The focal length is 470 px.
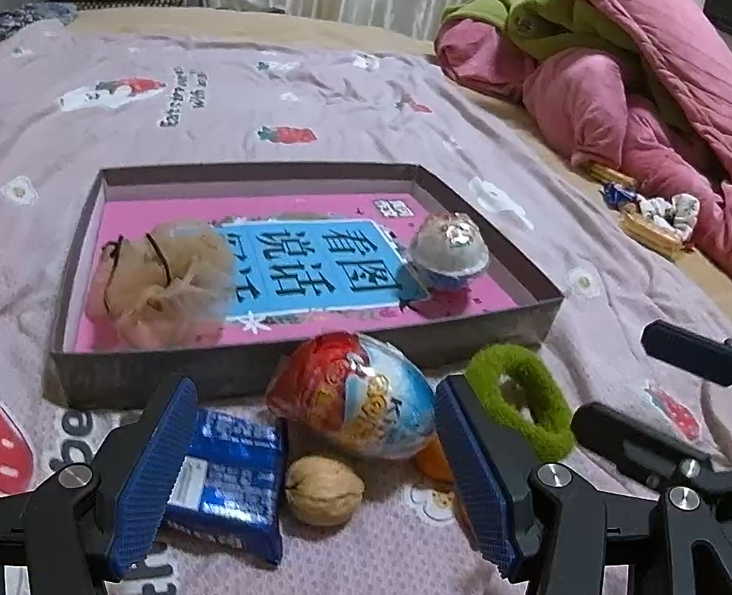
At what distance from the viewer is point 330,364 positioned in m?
0.195

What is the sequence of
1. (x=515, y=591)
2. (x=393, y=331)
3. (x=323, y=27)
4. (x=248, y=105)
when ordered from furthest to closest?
(x=323, y=27), (x=248, y=105), (x=393, y=331), (x=515, y=591)

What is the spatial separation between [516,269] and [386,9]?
288.3 centimetres

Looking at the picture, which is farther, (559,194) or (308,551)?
(559,194)

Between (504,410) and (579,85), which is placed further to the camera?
(579,85)

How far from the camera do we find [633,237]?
51.9 centimetres

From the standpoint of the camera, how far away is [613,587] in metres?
0.173

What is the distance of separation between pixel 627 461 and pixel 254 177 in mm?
362

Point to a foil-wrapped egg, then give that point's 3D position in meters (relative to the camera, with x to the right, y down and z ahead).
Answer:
[355, 405], at (-0.004, 0.044, 0.188)

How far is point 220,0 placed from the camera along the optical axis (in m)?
2.193

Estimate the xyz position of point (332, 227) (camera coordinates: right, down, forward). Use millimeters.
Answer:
(-27, -56, 377)

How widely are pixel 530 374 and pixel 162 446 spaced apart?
21.1 centimetres

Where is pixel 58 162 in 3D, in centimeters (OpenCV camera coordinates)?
(-29.5, -12.7, 36.8)

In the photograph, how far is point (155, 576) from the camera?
148 millimetres

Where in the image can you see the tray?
(480, 340)

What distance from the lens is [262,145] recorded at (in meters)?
0.496

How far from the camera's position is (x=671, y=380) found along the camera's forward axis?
0.312m

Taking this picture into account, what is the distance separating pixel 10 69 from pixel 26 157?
1.285ft

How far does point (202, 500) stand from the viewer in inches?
6.47
